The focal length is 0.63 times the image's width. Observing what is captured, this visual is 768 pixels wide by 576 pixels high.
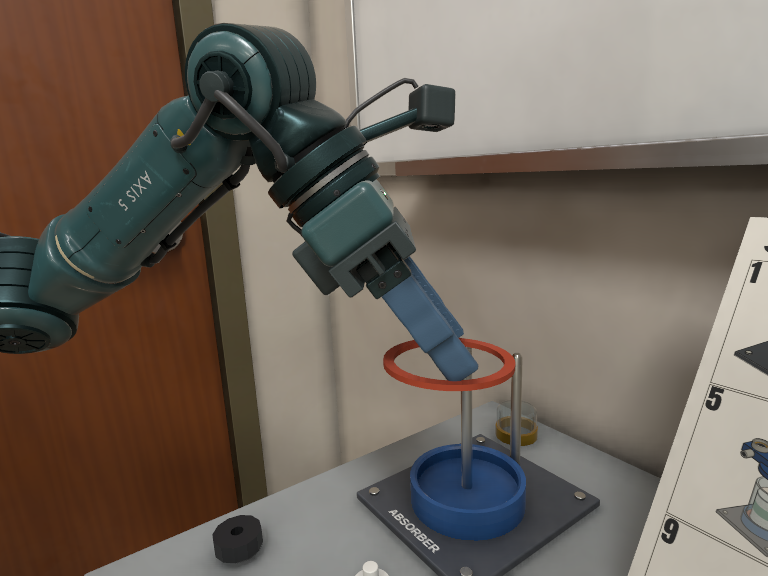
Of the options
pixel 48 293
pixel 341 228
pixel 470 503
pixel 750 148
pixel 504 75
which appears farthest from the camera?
pixel 504 75

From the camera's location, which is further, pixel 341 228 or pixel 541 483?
pixel 541 483

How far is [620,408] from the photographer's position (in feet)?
1.70

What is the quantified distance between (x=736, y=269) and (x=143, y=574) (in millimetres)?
499

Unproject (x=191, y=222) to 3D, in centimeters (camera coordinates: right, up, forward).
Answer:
(-14.5, 4.9, 37.0)

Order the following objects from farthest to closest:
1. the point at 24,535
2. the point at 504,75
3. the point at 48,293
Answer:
the point at 24,535 → the point at 504,75 → the point at 48,293

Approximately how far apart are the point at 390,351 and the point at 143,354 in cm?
63.9

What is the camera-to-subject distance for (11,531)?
766 millimetres

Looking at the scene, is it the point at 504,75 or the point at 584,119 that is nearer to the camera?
the point at 584,119

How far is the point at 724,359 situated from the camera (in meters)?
0.32

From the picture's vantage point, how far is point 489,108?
0.58m

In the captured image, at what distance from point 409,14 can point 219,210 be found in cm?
44.1

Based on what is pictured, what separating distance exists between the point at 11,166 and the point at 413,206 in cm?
57.5

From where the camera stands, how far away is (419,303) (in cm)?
28.6

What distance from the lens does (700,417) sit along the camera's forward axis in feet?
1.04

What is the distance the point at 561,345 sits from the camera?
1.858ft

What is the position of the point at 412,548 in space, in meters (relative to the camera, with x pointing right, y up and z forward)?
(0.023, -0.214, 0.403)

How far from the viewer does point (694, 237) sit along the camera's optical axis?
16.99 inches

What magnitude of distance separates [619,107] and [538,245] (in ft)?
0.55

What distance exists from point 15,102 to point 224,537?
0.66 m

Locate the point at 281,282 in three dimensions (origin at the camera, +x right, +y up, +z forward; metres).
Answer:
(-0.200, 0.011, 0.956)

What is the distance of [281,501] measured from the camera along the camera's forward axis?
476 millimetres

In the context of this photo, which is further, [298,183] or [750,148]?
[750,148]
